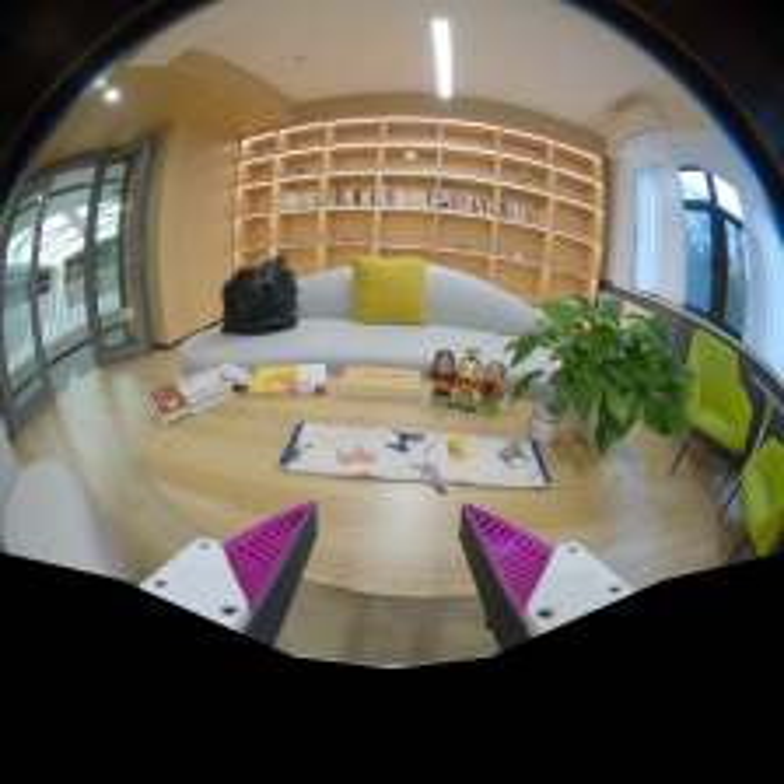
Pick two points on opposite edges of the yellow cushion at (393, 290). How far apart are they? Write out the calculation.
Actual span ≈ 37.0 cm
Opposite edges: (355, 290), (425, 290)
Span in the image = 425 − 355 = 70 px
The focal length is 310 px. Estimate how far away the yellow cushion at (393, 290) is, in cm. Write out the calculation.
Depth = focal length × actual span / span in the image = 310 × 37.0 / 70 = 163.9 cm
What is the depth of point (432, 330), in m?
1.540
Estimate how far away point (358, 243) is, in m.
2.751
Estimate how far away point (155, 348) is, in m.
2.166
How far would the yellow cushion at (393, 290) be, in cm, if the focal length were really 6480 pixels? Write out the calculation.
Depth = focal length × actual span / span in the image = 6480 × 37.0 / 70 = 3425.1 cm
